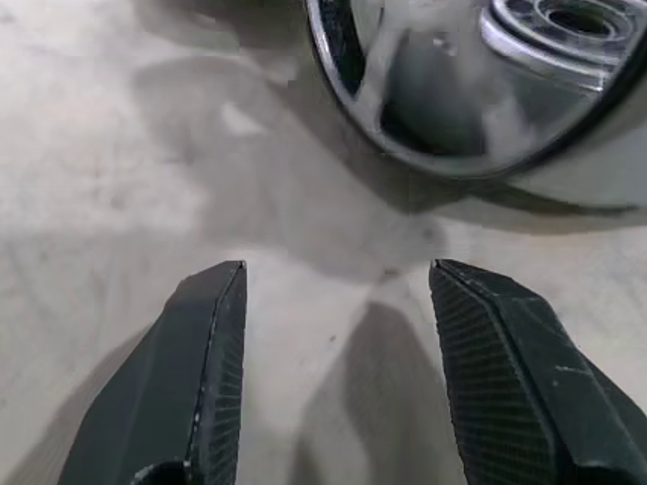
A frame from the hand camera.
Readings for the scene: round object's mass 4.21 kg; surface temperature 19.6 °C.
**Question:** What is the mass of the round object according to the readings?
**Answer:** 4.21 kg

**Question:** How far off is the point at pixel (393, 58) from whoever took this picture (cm)? Return JSON.
**Answer:** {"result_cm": 11.2}

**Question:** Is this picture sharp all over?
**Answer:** No, it looks rather soft and grainy, with fine detail smeared in places.

**Question:** I need to know which is nearer the camera, the spot at (399, 446) or the spot at (140, 212). Return JSON.
**Answer:** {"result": "spot at (399, 446)"}

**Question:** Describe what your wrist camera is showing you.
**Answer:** Your two dark, ridged gripper fingers reach up from the bottom of the view, open over a pale, scuffed surface. At the top right is part of a round object with a shiny rim and a ringed, hollow fitting inside it. Soft shadows fall across the surface.

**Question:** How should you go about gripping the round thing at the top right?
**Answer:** Move in slowly and close gently on a solid part of its rim, taking care not to knock or scrape it.

**Question:** The spot at (108, 335) and the spot at (285, 173): how much farther off is the second one (cm)? Return JSON.
**Answer:** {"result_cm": 3.4}

**Question:** Is it the spot at (599, 361) or the spot at (268, 61) that's closer to the camera? Return JSON.
**Answer:** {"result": "spot at (599, 361)"}

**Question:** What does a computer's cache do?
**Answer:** It keeps frequently used data close at hand so that it can be fetched more quickly.

